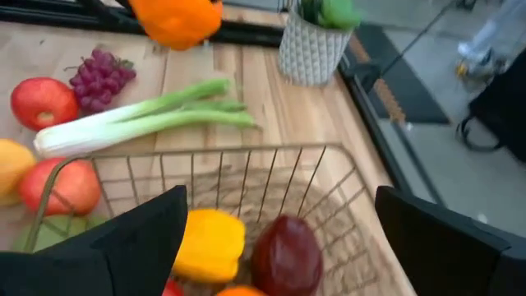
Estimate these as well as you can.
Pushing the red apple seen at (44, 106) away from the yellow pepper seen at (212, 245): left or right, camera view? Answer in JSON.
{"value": "left"}
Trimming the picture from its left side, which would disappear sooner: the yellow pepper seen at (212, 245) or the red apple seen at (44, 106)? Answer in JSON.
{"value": "the red apple"}
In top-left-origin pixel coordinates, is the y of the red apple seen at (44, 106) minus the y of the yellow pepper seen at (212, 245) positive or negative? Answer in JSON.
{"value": "negative"}
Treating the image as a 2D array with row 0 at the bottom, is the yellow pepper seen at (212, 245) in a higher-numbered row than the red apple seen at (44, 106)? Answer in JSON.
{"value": "no"}
